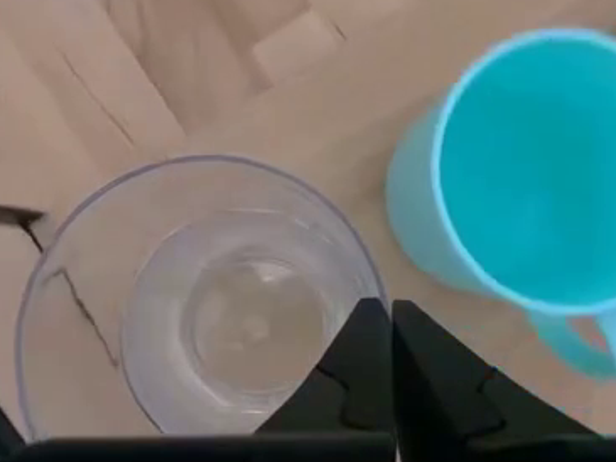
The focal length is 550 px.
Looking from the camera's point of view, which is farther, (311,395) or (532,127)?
(532,127)

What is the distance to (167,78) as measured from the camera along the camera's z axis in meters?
0.285

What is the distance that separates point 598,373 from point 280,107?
16.6cm

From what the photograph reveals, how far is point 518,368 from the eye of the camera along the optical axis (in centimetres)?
24.6

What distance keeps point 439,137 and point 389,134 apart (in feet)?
0.303

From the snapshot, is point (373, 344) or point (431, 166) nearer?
point (373, 344)

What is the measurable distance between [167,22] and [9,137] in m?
0.097

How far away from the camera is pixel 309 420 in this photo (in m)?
0.062

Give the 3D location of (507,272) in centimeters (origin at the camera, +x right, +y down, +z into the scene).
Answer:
(8.2, 1.7, 22.1)

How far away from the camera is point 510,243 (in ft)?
0.771

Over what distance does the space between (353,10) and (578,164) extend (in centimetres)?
14.8

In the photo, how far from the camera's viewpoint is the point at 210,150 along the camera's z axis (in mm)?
241

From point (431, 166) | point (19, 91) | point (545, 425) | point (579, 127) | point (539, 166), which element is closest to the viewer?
point (545, 425)

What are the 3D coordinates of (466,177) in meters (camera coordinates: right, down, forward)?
(0.071, -0.024, 0.240)

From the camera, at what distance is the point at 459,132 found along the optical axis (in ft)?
0.740

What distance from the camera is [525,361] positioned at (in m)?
0.246

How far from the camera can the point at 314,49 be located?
289 millimetres

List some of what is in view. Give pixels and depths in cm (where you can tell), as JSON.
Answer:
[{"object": "cyan mug", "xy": [551, 174], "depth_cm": 22.6}, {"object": "clear cup", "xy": [206, 300]}]
